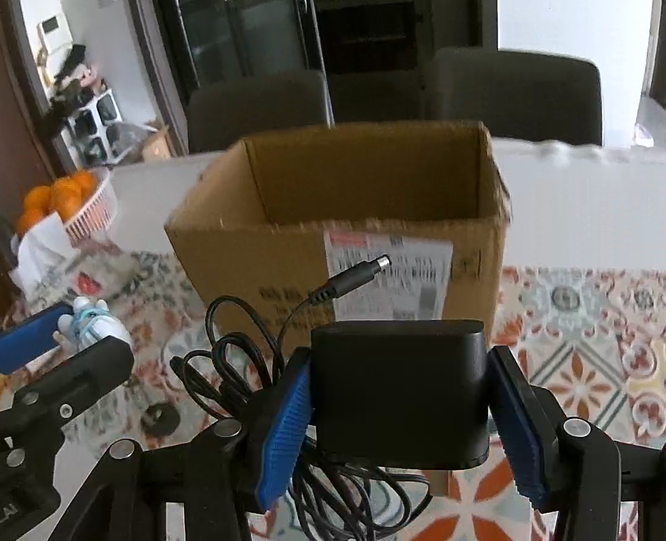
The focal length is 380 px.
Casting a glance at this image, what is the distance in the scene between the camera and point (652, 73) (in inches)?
83.80

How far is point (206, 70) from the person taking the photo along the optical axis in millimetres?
1596

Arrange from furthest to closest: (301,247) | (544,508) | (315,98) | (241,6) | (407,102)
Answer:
1. (407,102)
2. (241,6)
3. (315,98)
4. (301,247)
5. (544,508)

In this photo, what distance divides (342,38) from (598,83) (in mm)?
2894

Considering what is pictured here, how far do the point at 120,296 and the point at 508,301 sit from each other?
0.487 meters

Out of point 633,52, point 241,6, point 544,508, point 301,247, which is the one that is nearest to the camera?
point 544,508

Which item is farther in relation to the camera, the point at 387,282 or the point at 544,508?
the point at 387,282

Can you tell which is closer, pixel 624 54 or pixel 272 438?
pixel 272 438

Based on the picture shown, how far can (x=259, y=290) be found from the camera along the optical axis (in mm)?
274

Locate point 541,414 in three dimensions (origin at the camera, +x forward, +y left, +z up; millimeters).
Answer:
(73, -46, -34)

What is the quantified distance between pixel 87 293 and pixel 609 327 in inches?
24.00

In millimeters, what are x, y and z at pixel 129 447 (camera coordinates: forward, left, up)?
(72, 49, -40)

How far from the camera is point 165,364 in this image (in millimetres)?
370

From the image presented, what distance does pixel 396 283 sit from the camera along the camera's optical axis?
0.771 feet

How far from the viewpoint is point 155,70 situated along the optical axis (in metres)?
1.515

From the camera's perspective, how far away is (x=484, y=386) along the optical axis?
0.314ft

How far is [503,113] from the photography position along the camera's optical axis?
66.4cm

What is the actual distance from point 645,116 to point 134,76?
350.3 centimetres

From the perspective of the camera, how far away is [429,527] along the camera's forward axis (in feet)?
0.702

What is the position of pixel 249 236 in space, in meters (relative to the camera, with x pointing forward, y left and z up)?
(0.235, 0.053, 0.021)

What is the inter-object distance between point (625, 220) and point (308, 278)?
40.3 cm

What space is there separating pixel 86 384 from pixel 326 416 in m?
0.086

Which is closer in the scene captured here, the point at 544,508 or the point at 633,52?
the point at 544,508
